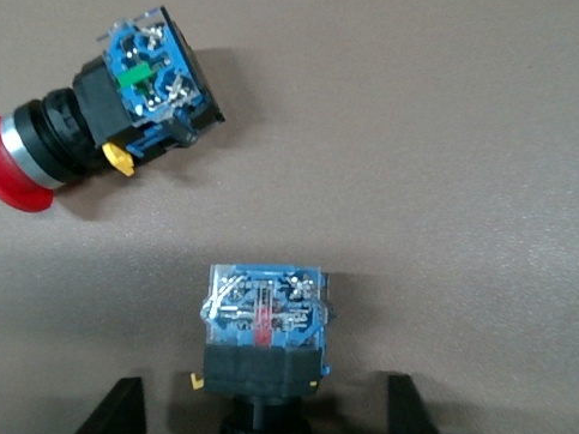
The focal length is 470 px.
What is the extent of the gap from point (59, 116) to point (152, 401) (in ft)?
0.336

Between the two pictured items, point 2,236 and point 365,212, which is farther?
point 2,236

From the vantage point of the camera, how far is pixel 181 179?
174 mm

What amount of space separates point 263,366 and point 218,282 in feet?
0.089

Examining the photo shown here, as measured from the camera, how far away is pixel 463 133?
0.157 metres

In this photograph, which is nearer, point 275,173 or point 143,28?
point 143,28

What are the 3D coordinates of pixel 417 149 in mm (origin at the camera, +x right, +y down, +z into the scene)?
(44, -23, 160)

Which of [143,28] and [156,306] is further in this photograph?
[156,306]

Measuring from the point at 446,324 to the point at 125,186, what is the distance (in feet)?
0.414

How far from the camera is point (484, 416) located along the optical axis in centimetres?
14.6

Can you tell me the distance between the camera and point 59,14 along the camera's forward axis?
0.192m

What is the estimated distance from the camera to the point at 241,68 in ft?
0.574

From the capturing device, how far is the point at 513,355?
14.6 centimetres

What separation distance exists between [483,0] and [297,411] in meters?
0.151

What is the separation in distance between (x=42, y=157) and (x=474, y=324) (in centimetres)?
15.1

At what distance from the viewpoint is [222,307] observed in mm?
135

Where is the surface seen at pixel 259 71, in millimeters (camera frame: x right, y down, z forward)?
(-11, -54, 173)

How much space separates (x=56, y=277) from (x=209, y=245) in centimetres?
6.2

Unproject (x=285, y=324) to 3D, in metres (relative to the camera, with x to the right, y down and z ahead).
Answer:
(-0.001, 0.030, 0.132)

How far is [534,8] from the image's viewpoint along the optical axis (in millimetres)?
158

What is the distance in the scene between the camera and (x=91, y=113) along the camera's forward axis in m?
0.149
